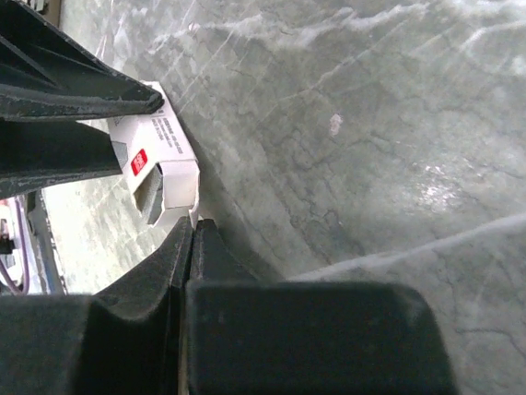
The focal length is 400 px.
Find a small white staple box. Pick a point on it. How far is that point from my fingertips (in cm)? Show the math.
Where the fingertips would meet: pixel (198, 227), depth ≈ 14.9 cm
Small white staple box: pixel (156, 156), depth ≈ 14.4 cm
Ahead = object depth - fingertip depth = 14.4 - 14.9 = -0.5 cm
Right of the fingertips ≈ -1.5 cm
Down from the fingertips ≈ -2.6 cm
Total distance = sqrt(ahead^2 + right^2 + down^2) = sqrt((-0.5)^2 + (-1.5)^2 + (-2.6)^2) = 3.0 cm
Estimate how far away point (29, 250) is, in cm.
60.0
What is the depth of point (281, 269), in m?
0.122
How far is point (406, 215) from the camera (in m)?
0.086
